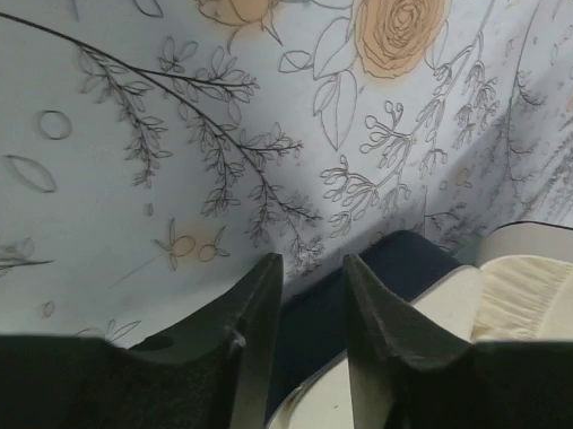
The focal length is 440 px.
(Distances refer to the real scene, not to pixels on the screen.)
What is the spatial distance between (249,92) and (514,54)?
125 mm

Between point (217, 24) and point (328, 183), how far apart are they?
0.213ft

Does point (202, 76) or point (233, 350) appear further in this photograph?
point (202, 76)

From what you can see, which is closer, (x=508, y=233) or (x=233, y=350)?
(x=233, y=350)

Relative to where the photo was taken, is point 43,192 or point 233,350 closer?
point 233,350

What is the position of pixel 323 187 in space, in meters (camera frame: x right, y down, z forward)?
(0.012, -0.009, 0.145)

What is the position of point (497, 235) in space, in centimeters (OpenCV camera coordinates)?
(9.1, 0.9, 18.3)

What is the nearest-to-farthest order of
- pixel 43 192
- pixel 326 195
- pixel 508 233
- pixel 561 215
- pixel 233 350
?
1. pixel 233 350
2. pixel 43 192
3. pixel 326 195
4. pixel 508 233
5. pixel 561 215

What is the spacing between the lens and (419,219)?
195 mm

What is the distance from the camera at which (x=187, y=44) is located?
96 mm

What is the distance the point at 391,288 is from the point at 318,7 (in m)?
0.10

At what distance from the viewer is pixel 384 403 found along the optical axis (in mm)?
60

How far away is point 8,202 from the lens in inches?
3.61

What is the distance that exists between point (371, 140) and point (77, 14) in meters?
0.09

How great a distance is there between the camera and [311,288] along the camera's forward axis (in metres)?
0.17

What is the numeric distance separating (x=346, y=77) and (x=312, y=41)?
0.058 ft

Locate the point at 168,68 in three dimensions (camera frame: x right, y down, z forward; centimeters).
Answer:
(-2.5, -3.2, 9.6)

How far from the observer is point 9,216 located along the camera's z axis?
93 mm

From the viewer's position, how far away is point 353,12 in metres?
0.12

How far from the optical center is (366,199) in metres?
0.16

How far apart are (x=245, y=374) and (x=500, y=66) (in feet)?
0.51

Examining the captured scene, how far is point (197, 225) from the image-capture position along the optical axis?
0.404ft

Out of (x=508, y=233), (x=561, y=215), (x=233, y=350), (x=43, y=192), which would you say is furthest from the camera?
(x=561, y=215)
